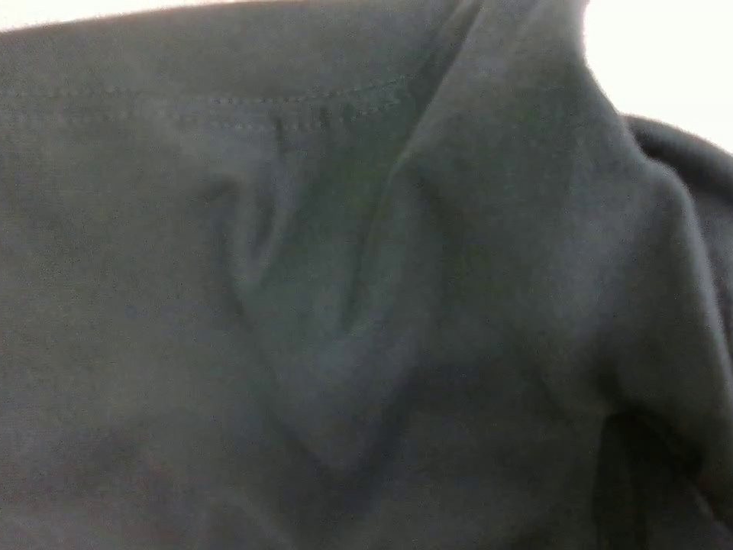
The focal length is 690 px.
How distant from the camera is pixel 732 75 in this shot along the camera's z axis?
19.6 centimetres

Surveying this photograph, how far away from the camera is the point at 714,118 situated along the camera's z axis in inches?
7.74

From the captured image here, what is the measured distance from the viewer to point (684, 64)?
0.20 m

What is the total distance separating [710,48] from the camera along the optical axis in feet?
0.65

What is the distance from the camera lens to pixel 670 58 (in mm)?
198

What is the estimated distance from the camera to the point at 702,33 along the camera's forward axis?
7.74 inches

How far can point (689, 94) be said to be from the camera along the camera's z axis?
0.20 m

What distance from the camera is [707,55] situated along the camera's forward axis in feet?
0.65

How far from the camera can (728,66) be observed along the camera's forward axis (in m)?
0.20
